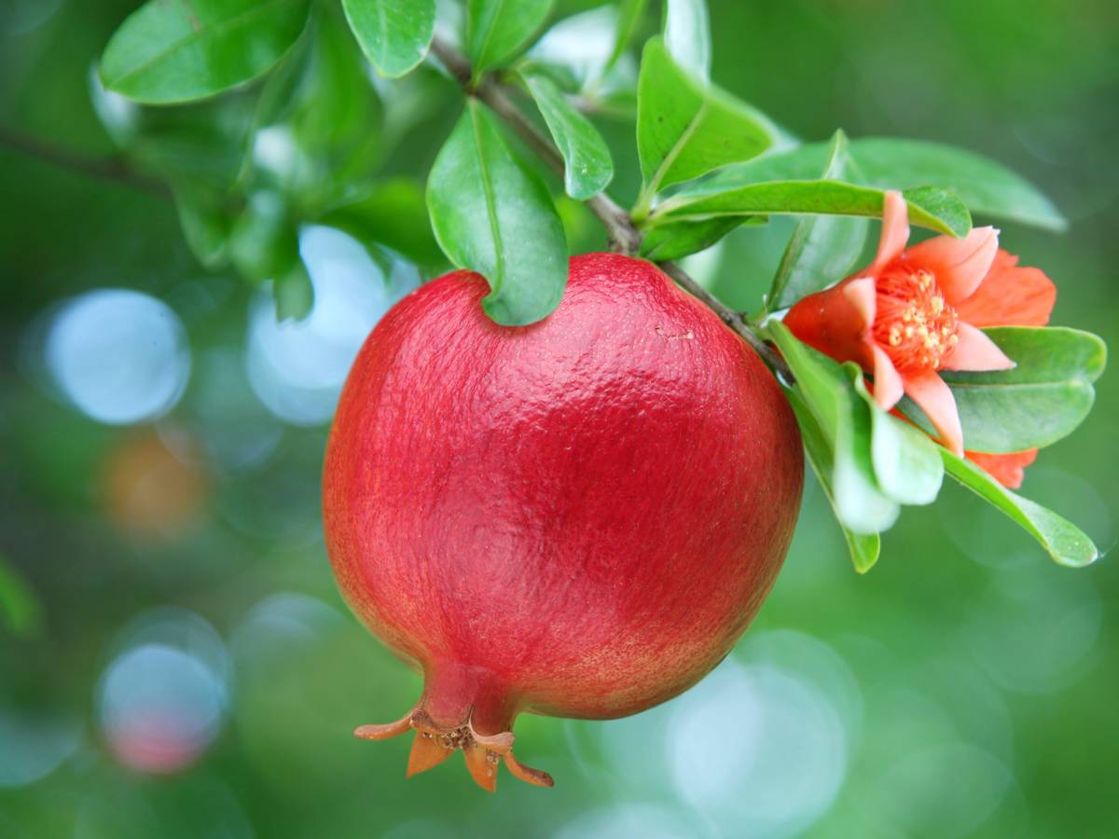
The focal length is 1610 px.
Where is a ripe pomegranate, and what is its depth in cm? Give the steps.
Position in the image: (556, 504)
Opposite edges: (364, 733), (709, 312)
Apparent span = sqrt((709 - 364)^2 + (733 - 312)^2) = 544 px
True span ≈ 8.5 cm
Depth = focal length * true span / apparent span = 1610 * 8.5 / 544 = 25.2 cm
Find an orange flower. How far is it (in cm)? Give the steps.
Position in the image: (925, 319)
Opposite edges: (789, 312), (1044, 323)
Apparent span = sqrt((1044 - 789)^2 + (323 - 312)^2) = 255 px
True span ≈ 4.0 cm
Depth = focal length * true span / apparent span = 1610 * 4.0 / 255 = 25.3 cm
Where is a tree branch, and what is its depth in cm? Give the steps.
Position in the image: (599, 201)
Opposite edges: (435, 44), (790, 382)
Apparent span = sqrt((790 - 435)^2 + (382 - 44)^2) = 490 px
True span ≈ 9.0 cm
Depth = focal length * true span / apparent span = 1610 * 9.0 / 490 = 29.6 cm
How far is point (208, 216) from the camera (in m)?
0.393
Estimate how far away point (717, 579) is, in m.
0.253
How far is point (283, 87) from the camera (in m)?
0.383
